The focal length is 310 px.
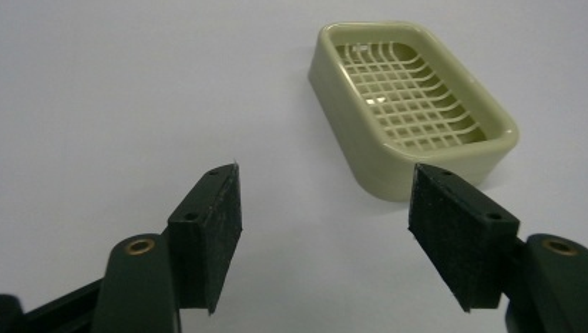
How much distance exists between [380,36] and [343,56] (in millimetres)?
31

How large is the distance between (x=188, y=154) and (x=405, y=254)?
12.3 centimetres

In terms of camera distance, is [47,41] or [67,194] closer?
[67,194]

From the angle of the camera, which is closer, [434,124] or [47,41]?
[434,124]

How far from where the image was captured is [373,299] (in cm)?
13.3

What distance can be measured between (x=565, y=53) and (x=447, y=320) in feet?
0.951

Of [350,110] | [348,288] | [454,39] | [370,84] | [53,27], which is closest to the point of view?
[348,288]

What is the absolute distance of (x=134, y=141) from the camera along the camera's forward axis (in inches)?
6.73

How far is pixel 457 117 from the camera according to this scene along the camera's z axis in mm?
187

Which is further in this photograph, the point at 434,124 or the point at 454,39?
the point at 454,39

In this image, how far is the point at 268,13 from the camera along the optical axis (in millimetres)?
270

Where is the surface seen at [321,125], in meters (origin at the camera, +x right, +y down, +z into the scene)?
(0.017, -0.025, 0.193)

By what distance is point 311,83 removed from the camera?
21.6 centimetres

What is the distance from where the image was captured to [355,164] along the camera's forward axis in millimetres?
170

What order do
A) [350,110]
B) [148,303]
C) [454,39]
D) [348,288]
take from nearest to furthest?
[148,303] < [348,288] < [350,110] < [454,39]

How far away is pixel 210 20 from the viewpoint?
25.4 cm

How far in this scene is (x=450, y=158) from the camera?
0.492 feet

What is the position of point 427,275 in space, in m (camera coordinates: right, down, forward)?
(0.062, 0.050, 0.142)

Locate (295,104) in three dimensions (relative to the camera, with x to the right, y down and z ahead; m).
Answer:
(0.001, -0.041, 0.203)

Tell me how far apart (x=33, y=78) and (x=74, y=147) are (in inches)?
2.74

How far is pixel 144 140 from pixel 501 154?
0.194 meters

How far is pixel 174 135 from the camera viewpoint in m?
0.176

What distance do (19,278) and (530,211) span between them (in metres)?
0.247
